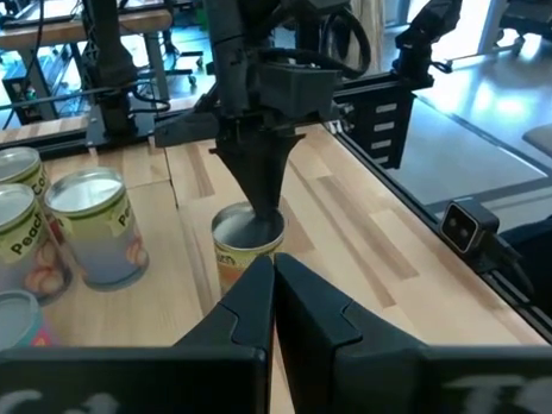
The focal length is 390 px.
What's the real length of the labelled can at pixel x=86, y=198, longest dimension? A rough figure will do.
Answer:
12 centimeters
